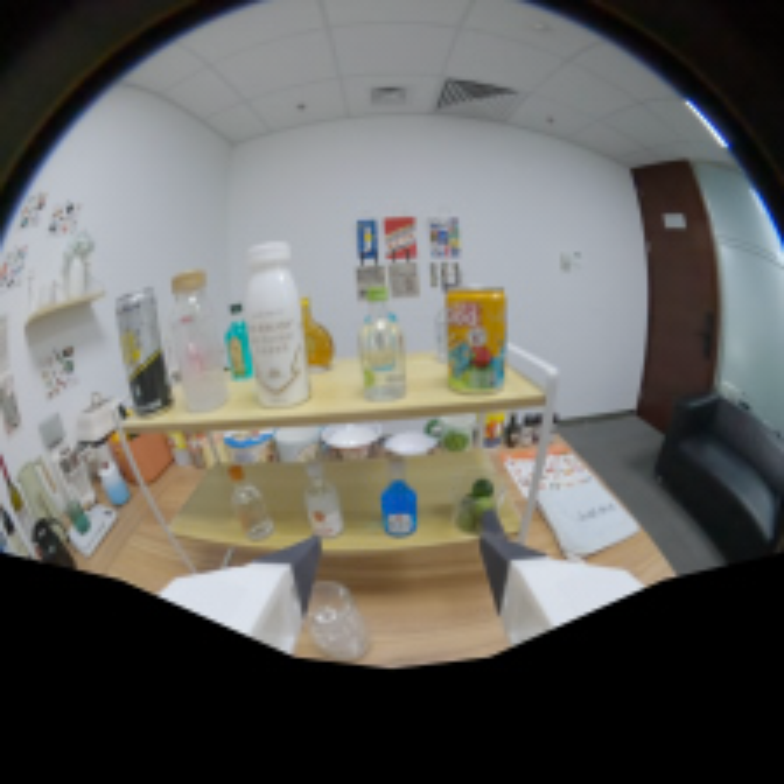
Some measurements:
camera-nearest of the can at (474, 313) and the blue bottle at (397, 502): the can
